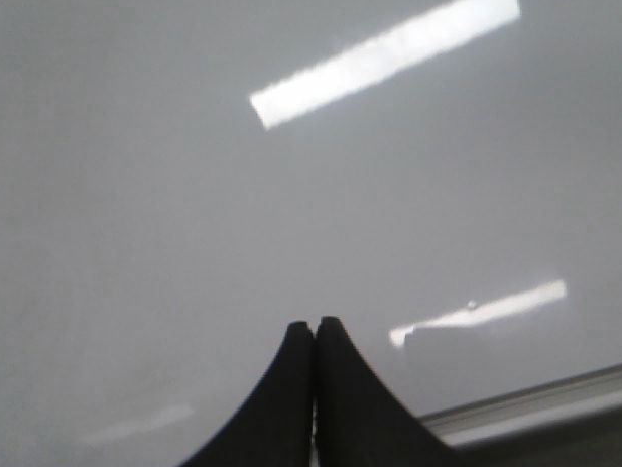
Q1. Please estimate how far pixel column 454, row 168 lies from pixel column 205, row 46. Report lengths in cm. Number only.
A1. 19.6

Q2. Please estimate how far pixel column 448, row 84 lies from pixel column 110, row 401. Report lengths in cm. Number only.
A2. 28.0

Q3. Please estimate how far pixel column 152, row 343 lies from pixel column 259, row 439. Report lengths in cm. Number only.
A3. 25.9

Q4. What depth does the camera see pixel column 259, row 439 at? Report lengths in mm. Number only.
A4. 70

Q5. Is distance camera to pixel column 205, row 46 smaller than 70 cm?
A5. Yep

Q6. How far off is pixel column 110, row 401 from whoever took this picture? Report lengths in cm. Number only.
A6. 30.8

